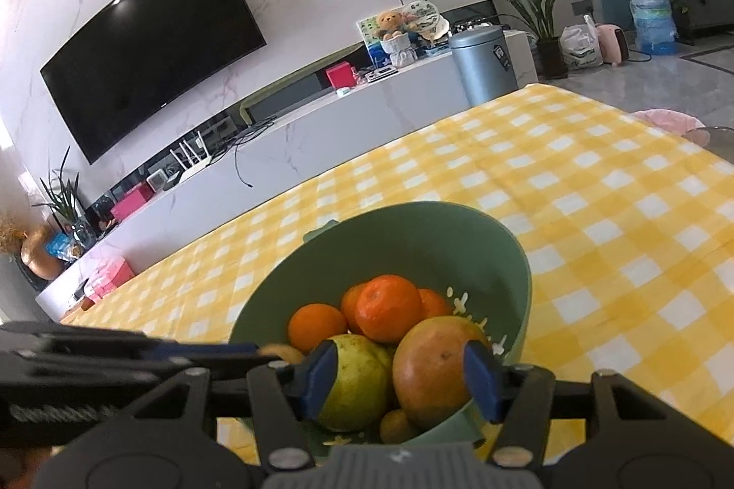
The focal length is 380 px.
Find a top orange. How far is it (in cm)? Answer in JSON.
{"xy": [388, 305], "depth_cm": 22.5}
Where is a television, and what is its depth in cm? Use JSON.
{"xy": [184, 22], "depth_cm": 134.0}
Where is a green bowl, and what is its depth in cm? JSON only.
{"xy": [439, 245], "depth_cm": 28.2}
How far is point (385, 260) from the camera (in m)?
0.301
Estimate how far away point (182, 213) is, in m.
1.696
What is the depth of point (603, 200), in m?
0.323
